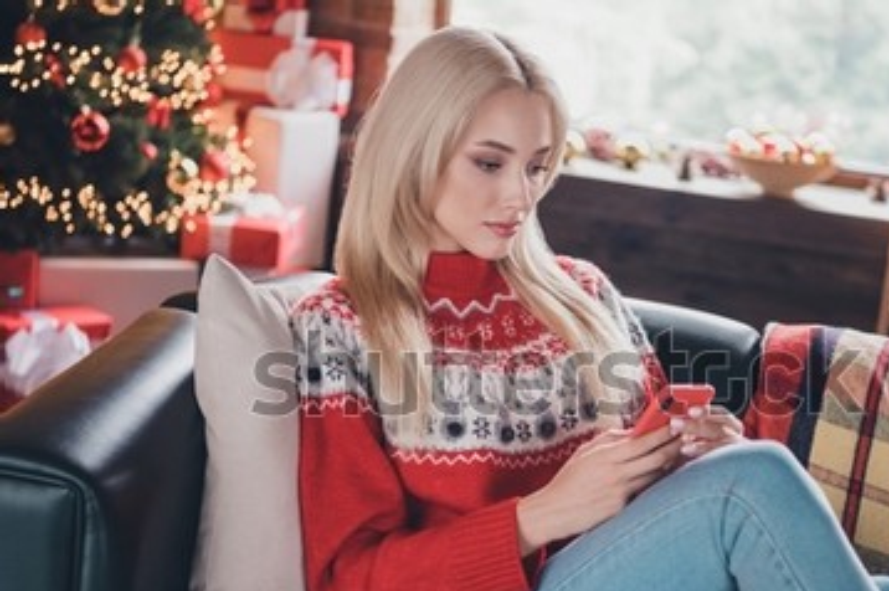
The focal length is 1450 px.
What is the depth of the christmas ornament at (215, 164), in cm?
348.8
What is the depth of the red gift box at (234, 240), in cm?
352.0
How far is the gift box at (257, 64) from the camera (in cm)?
373.8
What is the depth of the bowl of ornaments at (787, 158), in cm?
357.2
